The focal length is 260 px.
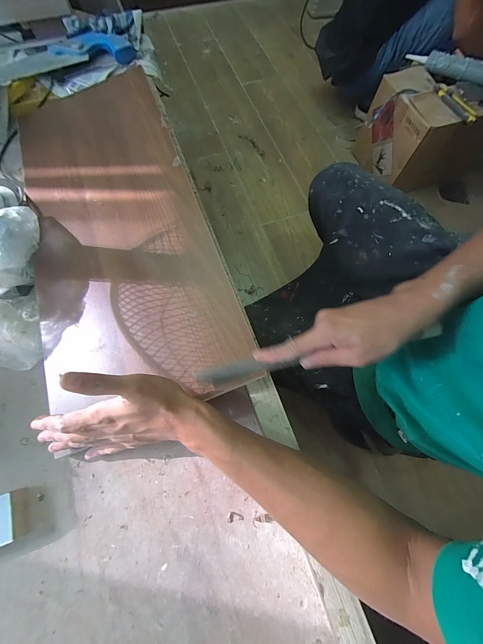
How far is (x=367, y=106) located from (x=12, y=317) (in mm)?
1428

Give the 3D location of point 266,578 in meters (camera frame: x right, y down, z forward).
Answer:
(0.030, 0.298, 0.303)

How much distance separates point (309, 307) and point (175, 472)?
0.404 metres

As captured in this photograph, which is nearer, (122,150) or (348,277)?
(122,150)

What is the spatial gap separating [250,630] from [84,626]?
180mm

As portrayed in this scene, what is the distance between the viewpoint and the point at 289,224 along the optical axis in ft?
3.083

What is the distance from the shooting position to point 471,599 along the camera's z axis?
6.74 inches

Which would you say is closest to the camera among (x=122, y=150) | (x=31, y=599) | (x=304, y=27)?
(x=31, y=599)

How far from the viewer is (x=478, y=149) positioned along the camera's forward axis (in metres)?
1.038

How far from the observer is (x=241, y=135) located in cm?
108.9

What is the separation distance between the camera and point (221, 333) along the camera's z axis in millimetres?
343

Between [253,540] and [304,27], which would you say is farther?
[304,27]

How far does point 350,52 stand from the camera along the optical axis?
0.913 m

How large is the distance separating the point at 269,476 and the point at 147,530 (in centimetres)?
18.4

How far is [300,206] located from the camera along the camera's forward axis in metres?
0.971

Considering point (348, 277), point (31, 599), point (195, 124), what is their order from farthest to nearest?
point (195, 124)
point (348, 277)
point (31, 599)

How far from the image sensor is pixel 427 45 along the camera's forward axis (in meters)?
0.826

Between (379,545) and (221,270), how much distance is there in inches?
13.42

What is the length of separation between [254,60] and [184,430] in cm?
169.3

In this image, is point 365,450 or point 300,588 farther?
point 365,450

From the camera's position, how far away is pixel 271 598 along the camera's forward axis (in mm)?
296

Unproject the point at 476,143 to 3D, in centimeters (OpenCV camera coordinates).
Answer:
(92.0, -69.9, 102.1)

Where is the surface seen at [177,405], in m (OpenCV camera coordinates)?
(-0.068, 0.088, 0.276)
